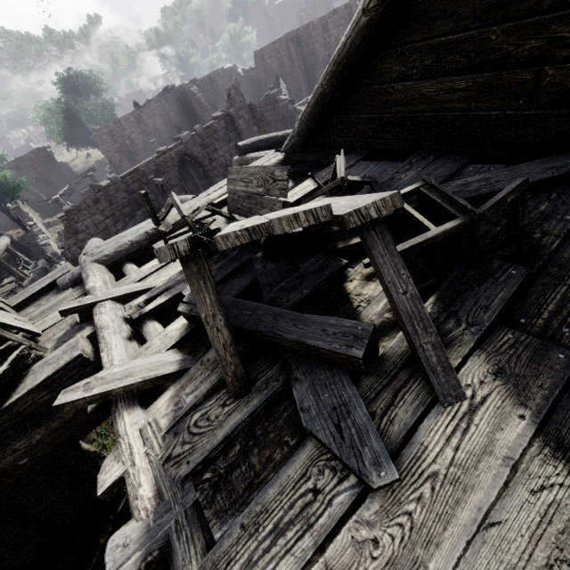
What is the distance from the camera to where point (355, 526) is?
1.31 meters

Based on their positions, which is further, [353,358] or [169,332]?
[169,332]

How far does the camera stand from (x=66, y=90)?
44.7 meters

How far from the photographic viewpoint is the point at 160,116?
1251 inches

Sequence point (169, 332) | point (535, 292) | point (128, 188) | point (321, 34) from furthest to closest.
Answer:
point (321, 34) > point (128, 188) > point (169, 332) > point (535, 292)

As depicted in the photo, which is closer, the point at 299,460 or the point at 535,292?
the point at 299,460

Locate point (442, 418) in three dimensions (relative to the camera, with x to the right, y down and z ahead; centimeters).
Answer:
(82, 69, 148)

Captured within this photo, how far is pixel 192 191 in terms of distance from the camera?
57.8 feet

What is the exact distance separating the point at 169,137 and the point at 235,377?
37921 millimetres

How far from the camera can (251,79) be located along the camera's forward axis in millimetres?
36062

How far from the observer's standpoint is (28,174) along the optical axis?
31547 mm

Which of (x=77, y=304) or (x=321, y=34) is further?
(x=321, y=34)

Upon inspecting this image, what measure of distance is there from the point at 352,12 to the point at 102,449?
32.6 meters

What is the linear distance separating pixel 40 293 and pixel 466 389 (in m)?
5.97

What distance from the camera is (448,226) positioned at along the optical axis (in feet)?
5.95

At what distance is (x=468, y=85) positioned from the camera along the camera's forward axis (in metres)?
3.02

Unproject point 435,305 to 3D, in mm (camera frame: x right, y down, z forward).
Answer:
(1017, 135, 1921)

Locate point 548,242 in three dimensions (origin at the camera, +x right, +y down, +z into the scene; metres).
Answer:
(1.93, -0.31, 2.09)

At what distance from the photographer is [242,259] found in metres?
3.43

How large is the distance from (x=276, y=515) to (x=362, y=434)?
0.60 meters

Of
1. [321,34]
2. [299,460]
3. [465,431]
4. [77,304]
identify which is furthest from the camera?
[321,34]

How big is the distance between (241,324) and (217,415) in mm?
666

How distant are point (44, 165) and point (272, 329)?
42.6 meters
